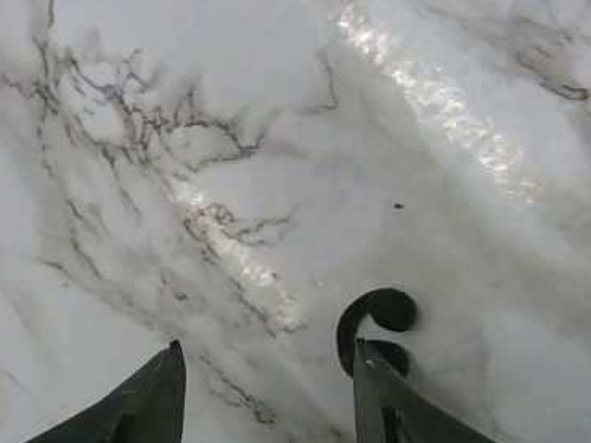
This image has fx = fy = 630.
Input: How much distance separates the camera from pixel x=140, y=244?
A) 0.207 m B) 0.094 m
Output: A
Input: Need the farther of pixel x=376, y=361 and pixel x=66, y=76 from the camera.
A) pixel x=376, y=361 B) pixel x=66, y=76
Output: B
Input: What's the distance to pixel x=291, y=77 from the camera position?
A) 0.192 m B) 0.273 m C) 0.389 m D) 0.135 m
Output: A
Input: For this image, determine the depth of pixel x=517, y=225.
A) 0.168 m B) 0.285 m C) 0.099 m D) 0.058 m
Output: A
Input: Is distance camera to pixel x=214, y=172 smaller than 0.4 m?
A) Yes B) No
Output: A
Input: i need the depth for pixel x=89, y=289
A) 0.128 m B) 0.213 m
Output: B
Input: What's the distance between pixel x=291, y=77 and pixel x=89, y=289?
A) 0.010 m B) 0.097 m C) 0.021 m D) 0.045 m
Output: B
